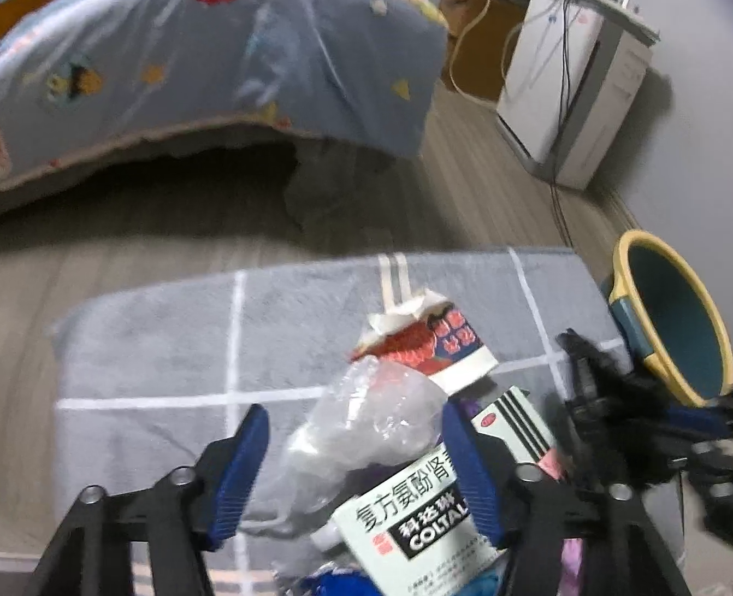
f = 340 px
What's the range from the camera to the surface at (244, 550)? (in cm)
~14.7 cm
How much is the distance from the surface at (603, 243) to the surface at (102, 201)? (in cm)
~131.3 cm
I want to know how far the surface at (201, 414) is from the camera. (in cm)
~19.2 cm
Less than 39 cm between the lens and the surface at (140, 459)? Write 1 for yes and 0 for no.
1
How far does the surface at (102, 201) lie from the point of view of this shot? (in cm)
~62.0 cm
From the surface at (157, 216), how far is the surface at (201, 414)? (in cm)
~59.2 cm
